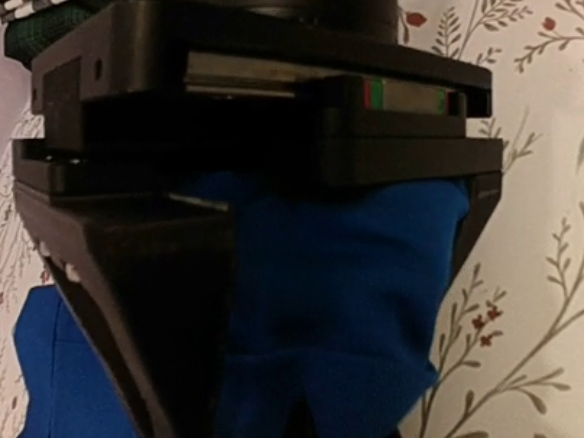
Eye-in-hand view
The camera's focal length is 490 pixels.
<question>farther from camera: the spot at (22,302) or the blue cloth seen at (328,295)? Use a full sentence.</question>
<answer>Of the spot at (22,302) and the blue cloth seen at (328,295), the more remote from the camera is the spot at (22,302).</answer>
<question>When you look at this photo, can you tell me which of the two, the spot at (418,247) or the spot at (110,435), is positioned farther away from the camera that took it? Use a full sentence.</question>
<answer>Of the pair the spot at (418,247) and the spot at (110,435), the one farther out is the spot at (110,435).</answer>
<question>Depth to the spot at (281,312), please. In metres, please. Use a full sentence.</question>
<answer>The distance from the camera to the spot at (281,312) is 0.100 meters.</answer>
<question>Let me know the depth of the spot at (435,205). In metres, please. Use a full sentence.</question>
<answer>In camera coordinates, the spot at (435,205) has a depth of 0.102 meters.</answer>
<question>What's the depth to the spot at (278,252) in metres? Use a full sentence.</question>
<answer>From the viewpoint of this photo, the spot at (278,252) is 0.101 meters away.</answer>
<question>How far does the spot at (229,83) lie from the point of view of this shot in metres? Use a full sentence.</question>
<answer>The distance between the lens and the spot at (229,83) is 0.066 meters.</answer>
